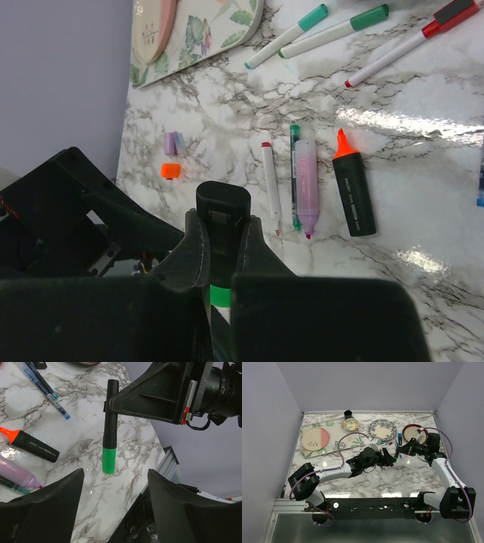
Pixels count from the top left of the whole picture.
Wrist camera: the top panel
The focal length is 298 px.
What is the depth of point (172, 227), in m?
0.22
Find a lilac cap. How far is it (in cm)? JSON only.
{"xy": [172, 143], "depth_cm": 54.0}
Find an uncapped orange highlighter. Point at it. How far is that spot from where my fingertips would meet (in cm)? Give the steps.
Where the fingertips would meet: pixel (231, 222), depth ≈ 14.9 cm
Uncapped orange highlighter: pixel (352, 192), depth ≈ 26.2 cm
Ahead = object depth − fingertip depth = 26.2 − 14.9 = 11.3 cm
Right of the fingertips ≈ 10.2 cm
Down from the fingertips ≈ -1.1 cm
Straight-line distance = √(ahead² + right² + down²) = √(11.3² + 10.2² + (-1.1)²) = 15.3 cm
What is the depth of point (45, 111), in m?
0.70
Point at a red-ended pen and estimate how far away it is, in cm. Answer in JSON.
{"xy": [400, 49], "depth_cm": 24.0}
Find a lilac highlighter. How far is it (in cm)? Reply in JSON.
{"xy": [306, 185], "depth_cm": 30.2}
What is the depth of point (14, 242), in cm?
20.5
